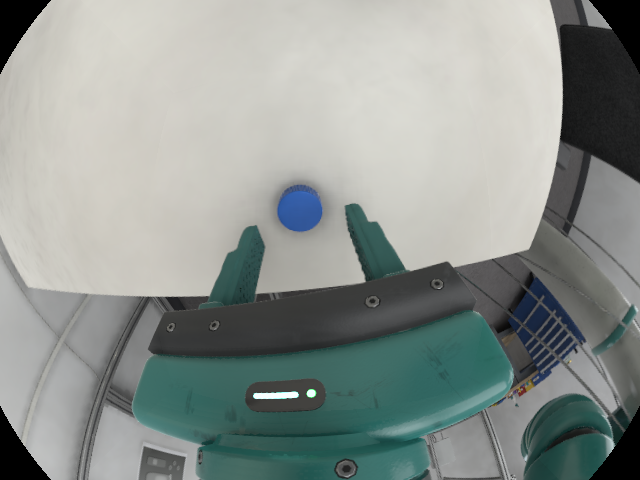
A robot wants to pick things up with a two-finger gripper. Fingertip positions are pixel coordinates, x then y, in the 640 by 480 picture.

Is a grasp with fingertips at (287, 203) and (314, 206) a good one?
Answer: No

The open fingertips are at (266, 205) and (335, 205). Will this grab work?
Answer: Yes

